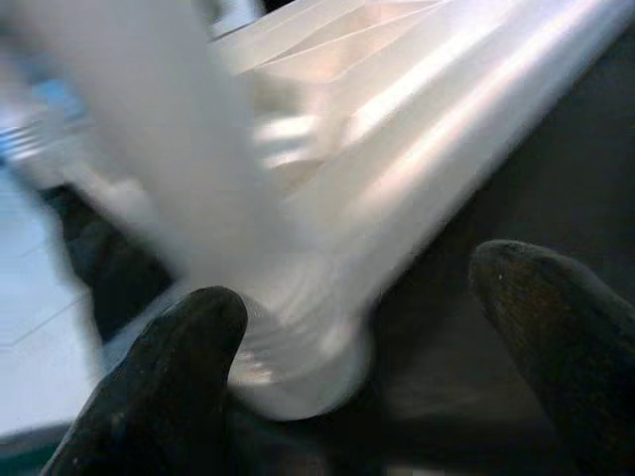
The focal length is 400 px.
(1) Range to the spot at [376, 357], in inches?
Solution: approximately 6.0 inches
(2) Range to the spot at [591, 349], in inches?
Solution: approximately 2.5 inches
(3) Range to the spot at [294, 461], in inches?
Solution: approximately 5.2 inches
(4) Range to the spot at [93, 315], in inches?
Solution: approximately 7.8 inches
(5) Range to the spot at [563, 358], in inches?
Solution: approximately 2.8 inches
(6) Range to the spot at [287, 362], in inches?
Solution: approximately 5.2 inches
